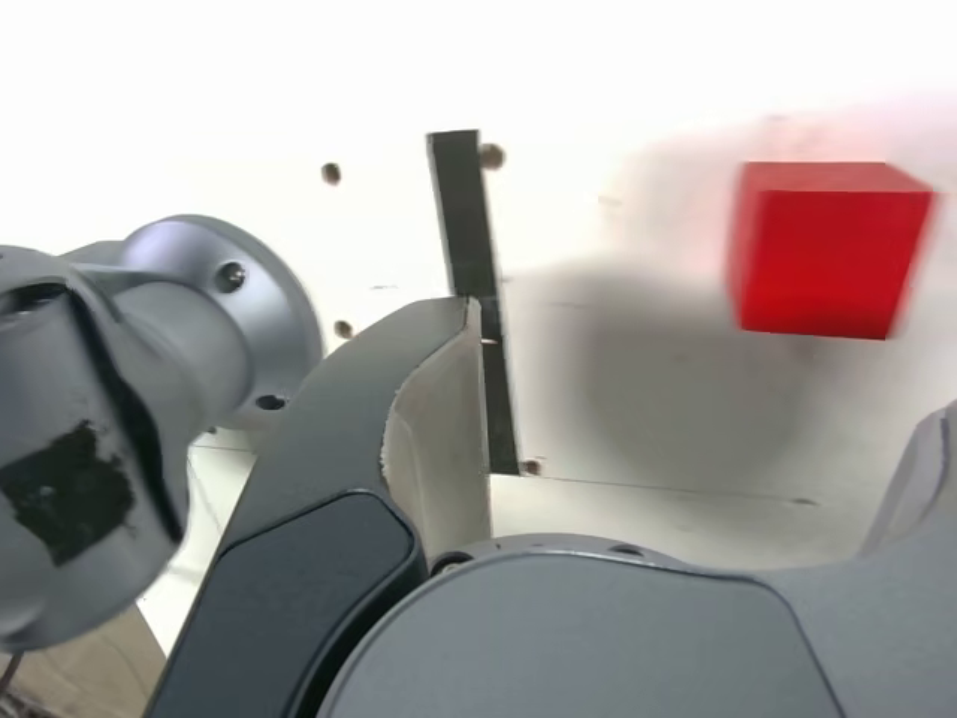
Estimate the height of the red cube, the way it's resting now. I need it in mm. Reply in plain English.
The red cube rises 42 millimeters from the table.
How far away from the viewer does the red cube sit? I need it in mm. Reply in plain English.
The red cube lies at roughly 153 millimeters from the camera.
